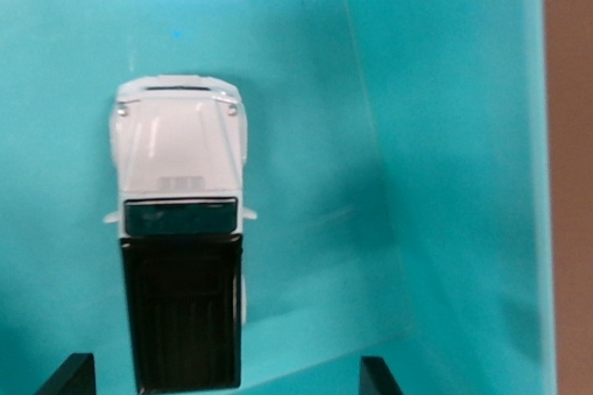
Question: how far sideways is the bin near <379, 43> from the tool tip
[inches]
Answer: 2.2 inches right.

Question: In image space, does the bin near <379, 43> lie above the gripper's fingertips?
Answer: Yes.

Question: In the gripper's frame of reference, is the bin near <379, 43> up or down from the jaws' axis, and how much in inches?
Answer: 4.7 inches up.

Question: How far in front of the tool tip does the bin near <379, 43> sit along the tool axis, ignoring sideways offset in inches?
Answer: 0.9 inches.

